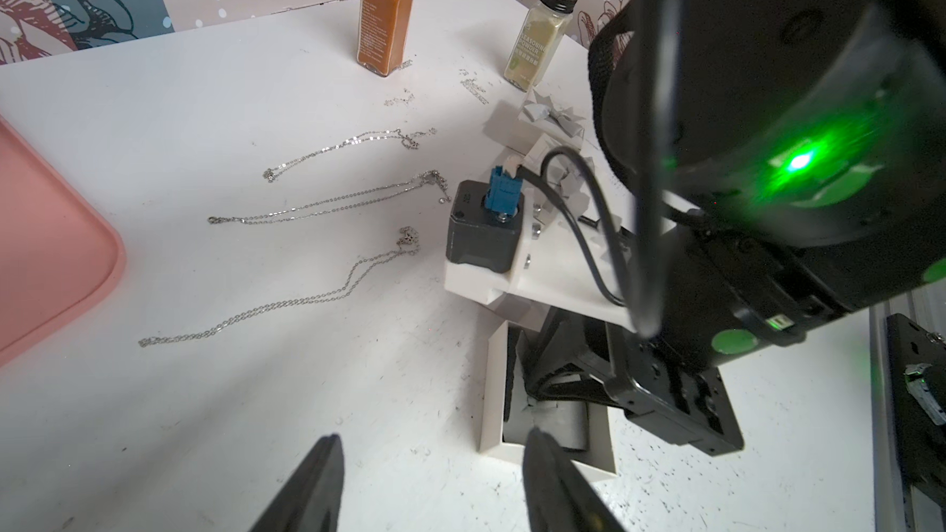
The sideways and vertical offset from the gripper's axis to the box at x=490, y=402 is 0.04 m right and 0.10 m down.
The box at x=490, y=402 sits 0.23 m from the camera.
